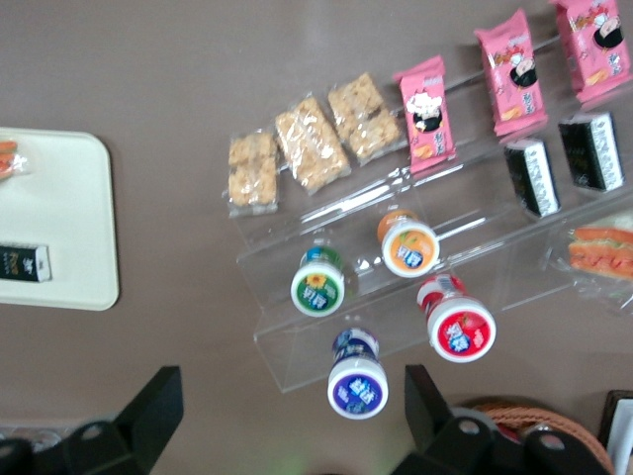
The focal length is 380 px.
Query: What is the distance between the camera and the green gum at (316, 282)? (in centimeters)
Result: 38.7
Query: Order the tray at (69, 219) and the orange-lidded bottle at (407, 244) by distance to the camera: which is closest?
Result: orange-lidded bottle
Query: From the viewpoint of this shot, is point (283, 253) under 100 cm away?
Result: Yes.
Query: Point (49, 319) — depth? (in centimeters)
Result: 60.7
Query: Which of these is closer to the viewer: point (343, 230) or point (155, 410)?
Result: point (155, 410)
